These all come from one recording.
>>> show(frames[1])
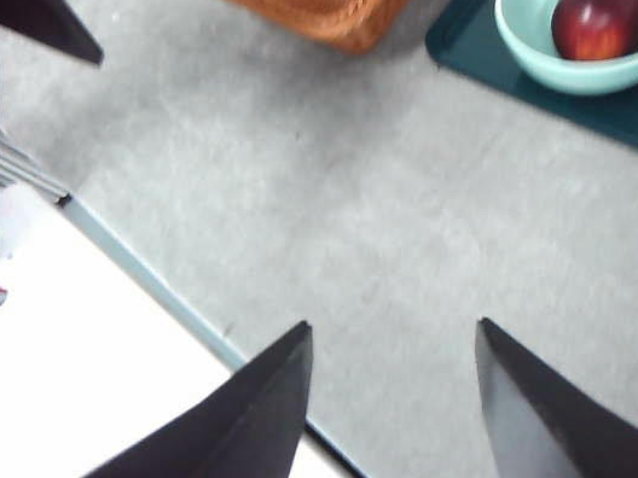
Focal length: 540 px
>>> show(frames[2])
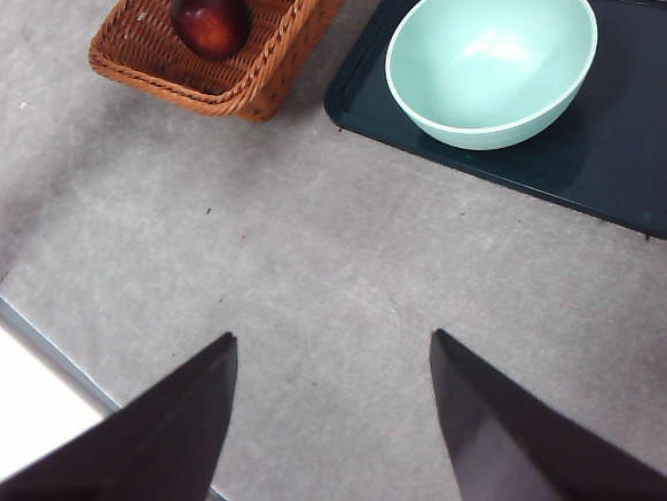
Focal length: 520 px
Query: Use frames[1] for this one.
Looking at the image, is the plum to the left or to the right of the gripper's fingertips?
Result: Right.
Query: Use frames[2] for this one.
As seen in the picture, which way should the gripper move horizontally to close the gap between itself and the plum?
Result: Left.
